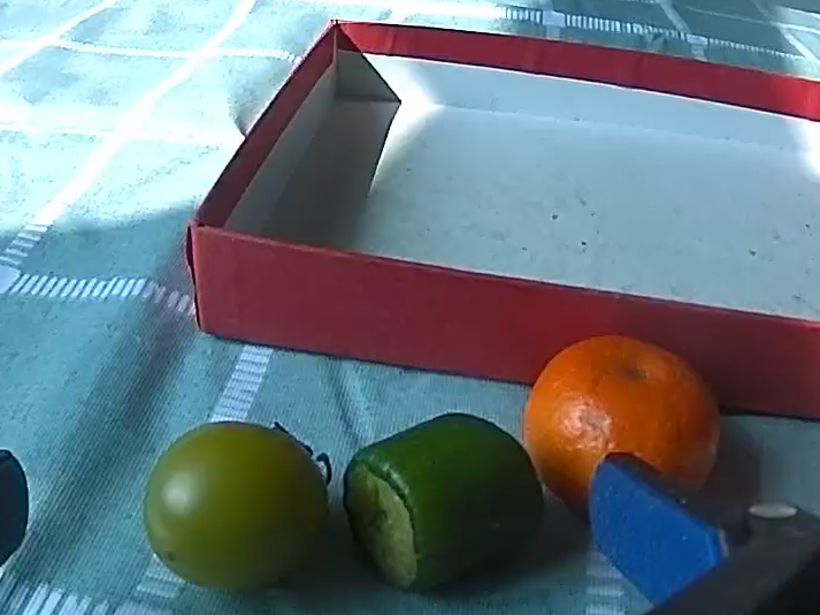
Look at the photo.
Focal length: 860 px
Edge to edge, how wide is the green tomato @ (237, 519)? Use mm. Approximately 36 millimetres
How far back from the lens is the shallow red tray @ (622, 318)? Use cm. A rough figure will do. Approximately 20 centimetres
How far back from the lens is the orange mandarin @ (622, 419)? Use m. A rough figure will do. Approximately 0.17 metres
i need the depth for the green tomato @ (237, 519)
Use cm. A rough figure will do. Approximately 15 centimetres
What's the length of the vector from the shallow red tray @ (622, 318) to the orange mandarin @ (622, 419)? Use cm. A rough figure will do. Approximately 4 centimetres
